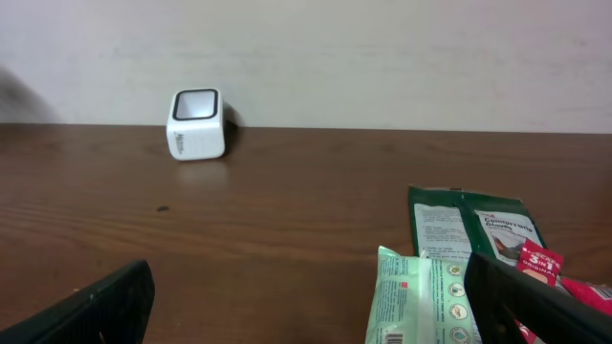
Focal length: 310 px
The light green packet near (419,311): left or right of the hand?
right
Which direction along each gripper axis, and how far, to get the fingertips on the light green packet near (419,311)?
right by 90 millimetres, down by 128 millimetres, forward by 101 millimetres
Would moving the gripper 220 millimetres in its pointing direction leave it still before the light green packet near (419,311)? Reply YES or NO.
NO
